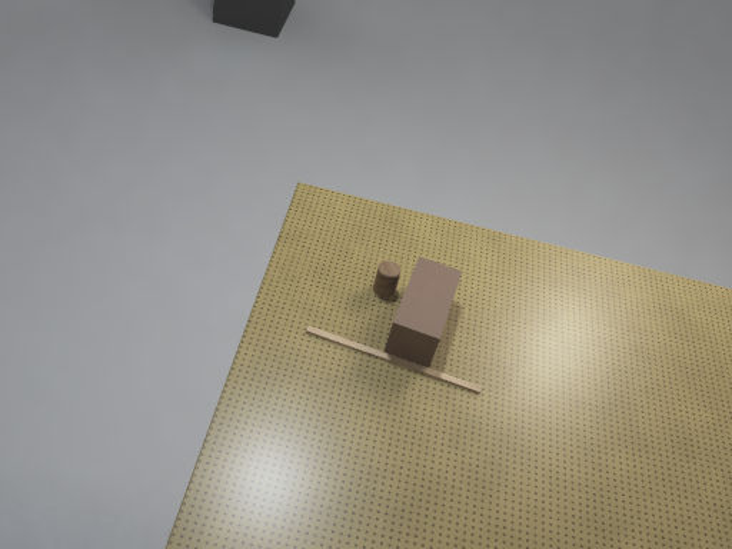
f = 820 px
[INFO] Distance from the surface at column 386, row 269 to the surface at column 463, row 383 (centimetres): 18.3 centimetres
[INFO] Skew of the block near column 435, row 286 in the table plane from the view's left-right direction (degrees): 73 deg
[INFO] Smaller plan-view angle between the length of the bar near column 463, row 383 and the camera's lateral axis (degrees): 17 deg
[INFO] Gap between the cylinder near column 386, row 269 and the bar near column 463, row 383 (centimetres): 9.4 centimetres
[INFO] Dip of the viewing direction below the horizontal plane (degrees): 44 deg
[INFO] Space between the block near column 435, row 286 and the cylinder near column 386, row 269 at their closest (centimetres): 1.5 centimetres
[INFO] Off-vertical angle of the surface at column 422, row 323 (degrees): 89 deg
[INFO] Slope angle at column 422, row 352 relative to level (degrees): 90 deg
